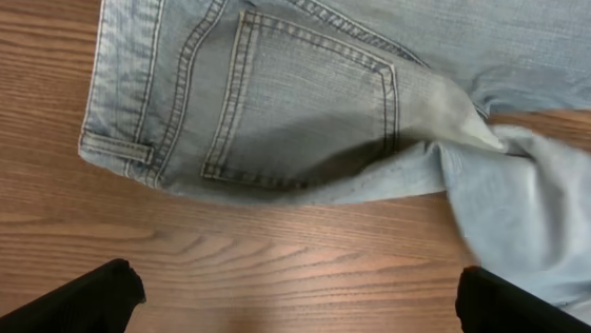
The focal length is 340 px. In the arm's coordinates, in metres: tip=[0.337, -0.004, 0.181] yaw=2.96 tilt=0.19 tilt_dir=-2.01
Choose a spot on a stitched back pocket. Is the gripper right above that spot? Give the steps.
Stitched back pocket: pixel (296, 105)
Going straight down, the gripper lands at: (284, 136)
Offset right in the image ≈ 0.009 m
Offset up in the image ≈ 0.024 m
Image right, in the arm's axes = (cos(yaw), sin(yaw)) = (cos(2.96), sin(2.96)) = (-0.984, 0.181)
Image up, in the arm's axes = (-sin(yaw), cos(yaw)) = (-0.181, -0.984)
Move = offset right × image right + offset up × image up = 0.009 × (-0.984, 0.181) + 0.024 × (-0.181, -0.984) = (-0.013, -0.022) m
Target = tip + move = (0.337, -0.004) + (-0.013, -0.022) = (0.324, -0.026) m
Length of the move = √((-0.013)² + (-0.022)²) = 0.026 m
Lined up (within 0.02 m)? 0.026 ≥ 0.02, so no
